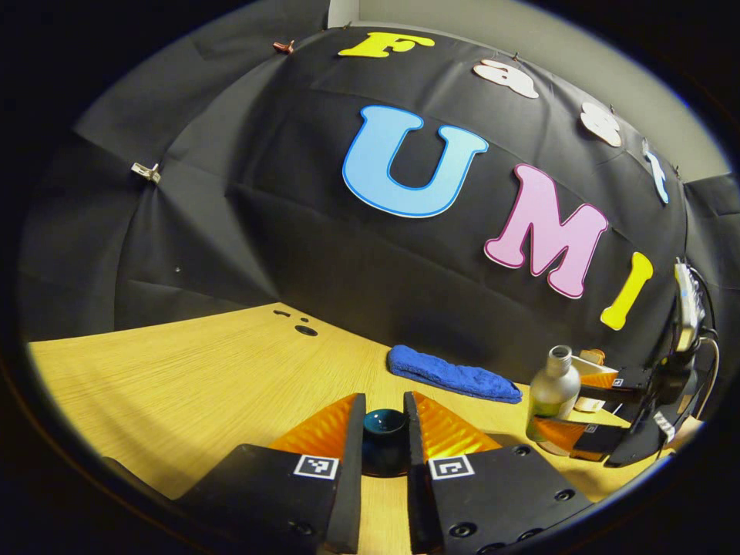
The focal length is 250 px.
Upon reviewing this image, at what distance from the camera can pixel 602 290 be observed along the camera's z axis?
57.0 centimetres

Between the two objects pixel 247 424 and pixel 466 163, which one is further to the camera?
pixel 466 163

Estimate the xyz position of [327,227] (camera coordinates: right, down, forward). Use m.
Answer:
(-0.114, -0.151, 0.653)

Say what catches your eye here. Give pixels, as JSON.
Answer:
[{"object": "dark teacup lid", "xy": [384, 426]}]

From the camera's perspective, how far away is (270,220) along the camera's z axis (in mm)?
655

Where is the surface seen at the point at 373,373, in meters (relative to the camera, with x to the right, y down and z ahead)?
(0.004, 0.221, 0.473)

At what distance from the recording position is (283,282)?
71.6 centimetres

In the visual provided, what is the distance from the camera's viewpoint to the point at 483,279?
0.63 m

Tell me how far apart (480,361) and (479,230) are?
0.44m

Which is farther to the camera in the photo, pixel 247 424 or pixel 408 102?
pixel 408 102

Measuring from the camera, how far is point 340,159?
0.61m

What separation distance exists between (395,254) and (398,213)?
0.12 meters

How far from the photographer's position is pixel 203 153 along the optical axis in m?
0.49

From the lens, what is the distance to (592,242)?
0.56 metres

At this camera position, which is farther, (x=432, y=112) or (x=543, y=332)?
(x=543, y=332)

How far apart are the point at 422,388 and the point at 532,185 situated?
27.16 inches

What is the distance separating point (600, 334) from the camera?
1.918ft

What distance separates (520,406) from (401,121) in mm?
930
